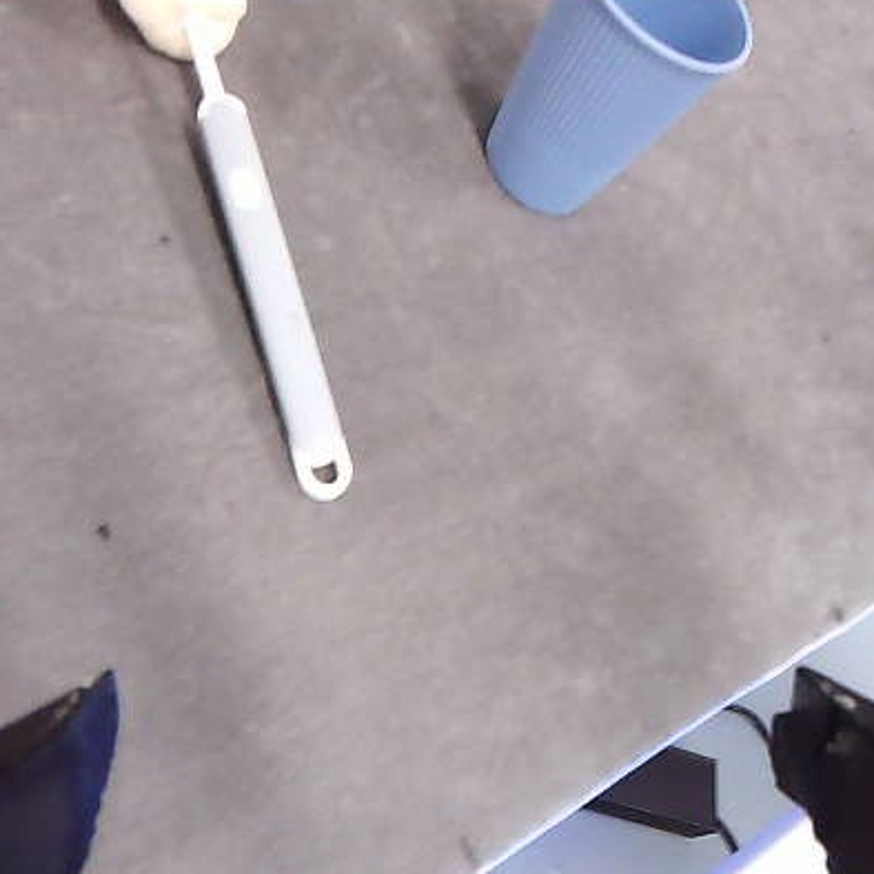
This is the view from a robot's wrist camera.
**Question:** Does nudging the handle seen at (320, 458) on its right side, as the camera sees it, move it farther or closer, relative to the blue cup?
**Answer:** Farther.

**Question:** Treating the picture as a map oriented with north at the top, which is further south: the blue cup or the handle?
**Answer:** The handle.

**Question:** To make space for a caption beside the handle, away from the blue cup, should the image be padded on the left or right edge?
**Answer:** Left.

